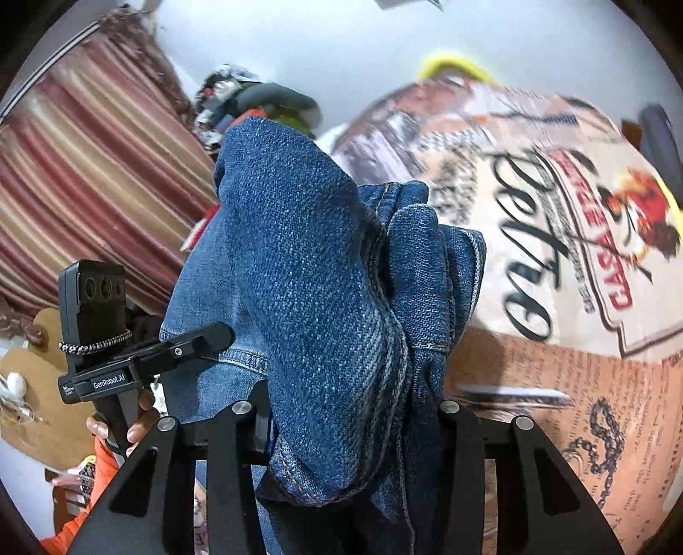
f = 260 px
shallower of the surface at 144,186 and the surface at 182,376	The surface at 182,376
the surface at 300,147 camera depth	71 mm
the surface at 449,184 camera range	324 mm
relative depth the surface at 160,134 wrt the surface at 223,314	1037 mm
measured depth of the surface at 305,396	64 mm
